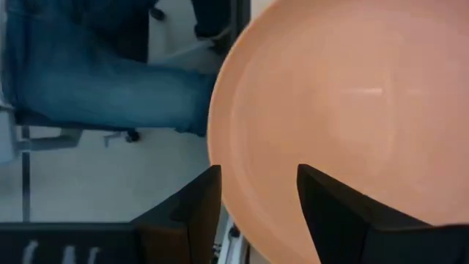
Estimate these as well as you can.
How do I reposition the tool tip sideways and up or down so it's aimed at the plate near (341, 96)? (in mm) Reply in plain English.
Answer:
79 millimetres right and 15 millimetres up.
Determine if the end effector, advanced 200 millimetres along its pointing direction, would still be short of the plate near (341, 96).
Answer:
Nope
